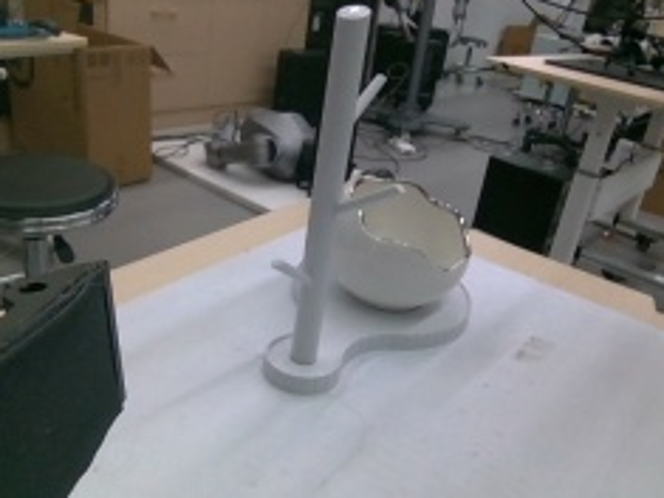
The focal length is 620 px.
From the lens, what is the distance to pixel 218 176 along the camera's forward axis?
260.5 cm

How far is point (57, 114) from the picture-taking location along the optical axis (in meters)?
2.316

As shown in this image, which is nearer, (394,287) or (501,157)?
(394,287)

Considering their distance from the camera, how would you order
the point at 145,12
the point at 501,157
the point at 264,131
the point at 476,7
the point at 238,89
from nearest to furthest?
the point at 501,157 < the point at 264,131 < the point at 145,12 < the point at 238,89 < the point at 476,7

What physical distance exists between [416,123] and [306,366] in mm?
3558

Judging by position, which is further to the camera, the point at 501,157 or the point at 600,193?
the point at 501,157

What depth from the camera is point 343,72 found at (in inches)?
14.49

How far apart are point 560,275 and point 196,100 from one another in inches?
108.55

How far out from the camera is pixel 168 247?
2.032 meters

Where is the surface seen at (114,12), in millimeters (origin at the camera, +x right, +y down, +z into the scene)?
(-928, -1010, 2652)

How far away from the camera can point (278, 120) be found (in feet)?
8.630

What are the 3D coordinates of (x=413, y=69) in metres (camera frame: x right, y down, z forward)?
(0.521, -1.134, 3.869)

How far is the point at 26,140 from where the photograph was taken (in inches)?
98.17

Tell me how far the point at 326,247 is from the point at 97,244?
1738 millimetres

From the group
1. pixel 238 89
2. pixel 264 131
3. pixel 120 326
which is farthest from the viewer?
pixel 238 89

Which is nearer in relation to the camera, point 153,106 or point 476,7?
point 153,106

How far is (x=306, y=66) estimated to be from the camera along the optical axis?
3396 millimetres

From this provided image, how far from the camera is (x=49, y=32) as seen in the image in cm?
154.2

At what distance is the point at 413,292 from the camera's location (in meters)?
0.509

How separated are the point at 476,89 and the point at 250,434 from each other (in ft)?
16.660

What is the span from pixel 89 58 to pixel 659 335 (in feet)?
6.899

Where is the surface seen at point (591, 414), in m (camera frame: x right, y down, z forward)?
(0.202, 0.128, 0.468)

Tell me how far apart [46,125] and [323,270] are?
2.291 meters
